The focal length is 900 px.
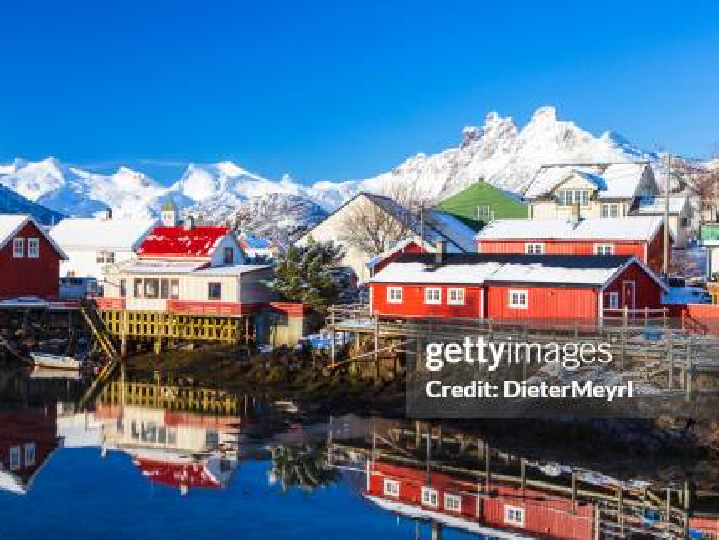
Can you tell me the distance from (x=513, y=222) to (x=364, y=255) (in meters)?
12.7

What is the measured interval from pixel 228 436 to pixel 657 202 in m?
41.5

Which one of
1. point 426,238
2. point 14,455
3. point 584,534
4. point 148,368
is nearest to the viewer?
point 584,534

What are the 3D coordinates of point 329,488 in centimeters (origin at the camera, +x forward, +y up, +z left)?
(2451, -590, 82)

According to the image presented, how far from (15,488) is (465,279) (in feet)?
72.2

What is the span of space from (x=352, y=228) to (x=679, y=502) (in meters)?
42.2

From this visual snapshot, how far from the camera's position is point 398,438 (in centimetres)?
3009

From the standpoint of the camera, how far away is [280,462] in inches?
1067

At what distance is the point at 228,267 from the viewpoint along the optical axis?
165ft

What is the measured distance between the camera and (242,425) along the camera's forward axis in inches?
1273

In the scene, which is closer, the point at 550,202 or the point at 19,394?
the point at 19,394

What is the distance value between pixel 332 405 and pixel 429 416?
167 inches

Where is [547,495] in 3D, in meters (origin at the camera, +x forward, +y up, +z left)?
(23.37, -5.72, -4.75)

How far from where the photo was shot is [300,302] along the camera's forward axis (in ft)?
155

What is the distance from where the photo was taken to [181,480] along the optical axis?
2525 cm

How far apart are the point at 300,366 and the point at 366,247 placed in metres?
23.2

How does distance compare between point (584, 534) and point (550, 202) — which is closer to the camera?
point (584, 534)

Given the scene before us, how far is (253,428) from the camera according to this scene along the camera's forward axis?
1247 inches

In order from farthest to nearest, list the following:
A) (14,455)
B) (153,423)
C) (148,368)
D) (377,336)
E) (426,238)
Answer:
(426,238) > (148,368) > (377,336) > (153,423) > (14,455)

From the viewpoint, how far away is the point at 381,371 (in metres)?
38.9

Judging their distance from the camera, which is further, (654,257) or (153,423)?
(654,257)

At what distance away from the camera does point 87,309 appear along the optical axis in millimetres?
51475

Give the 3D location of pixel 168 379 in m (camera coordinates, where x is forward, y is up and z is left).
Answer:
(43.01, -5.26, 9.15)
